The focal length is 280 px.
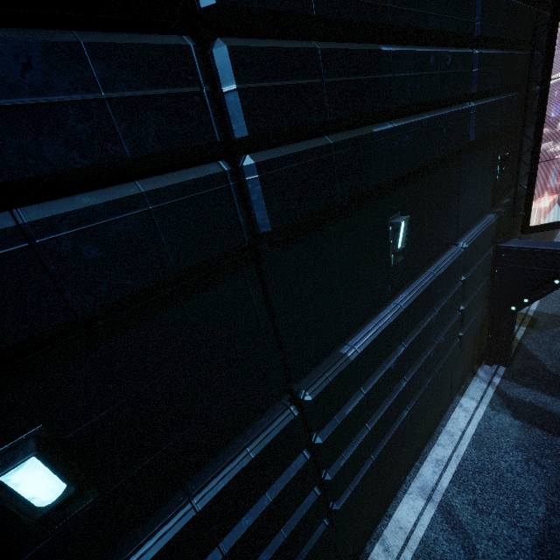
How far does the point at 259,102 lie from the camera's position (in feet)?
8.57

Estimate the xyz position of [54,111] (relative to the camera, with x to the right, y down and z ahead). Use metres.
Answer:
(-1.38, -1.03, 1.72)

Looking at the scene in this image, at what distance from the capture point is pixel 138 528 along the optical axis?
2.90 meters

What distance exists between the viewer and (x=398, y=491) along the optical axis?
777cm

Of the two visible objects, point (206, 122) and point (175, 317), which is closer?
point (206, 122)

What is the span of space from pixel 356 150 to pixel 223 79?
6.32ft

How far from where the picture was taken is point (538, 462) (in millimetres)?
7645

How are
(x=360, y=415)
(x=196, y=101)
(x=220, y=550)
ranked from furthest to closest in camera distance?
(x=360, y=415) > (x=220, y=550) > (x=196, y=101)

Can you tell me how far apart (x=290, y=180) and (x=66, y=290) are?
2234mm

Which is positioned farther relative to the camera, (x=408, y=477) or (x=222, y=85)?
(x=408, y=477)

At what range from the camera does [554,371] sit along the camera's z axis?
9.95 meters

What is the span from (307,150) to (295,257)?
4.07 ft

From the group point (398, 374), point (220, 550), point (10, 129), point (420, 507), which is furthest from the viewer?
point (420, 507)

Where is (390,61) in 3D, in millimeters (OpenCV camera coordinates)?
(1493, -2945, 3777)

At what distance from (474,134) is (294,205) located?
5.64 m

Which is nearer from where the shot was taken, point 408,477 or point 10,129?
point 10,129

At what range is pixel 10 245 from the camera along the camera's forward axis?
5.57 ft

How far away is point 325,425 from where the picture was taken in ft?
14.2

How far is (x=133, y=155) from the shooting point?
6.66 ft

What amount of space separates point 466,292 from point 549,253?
2.73 m

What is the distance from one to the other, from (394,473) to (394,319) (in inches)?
190

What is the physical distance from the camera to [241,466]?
3324 mm

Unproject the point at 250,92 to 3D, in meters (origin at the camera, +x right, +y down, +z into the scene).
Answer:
(-0.27, -1.70, 2.54)
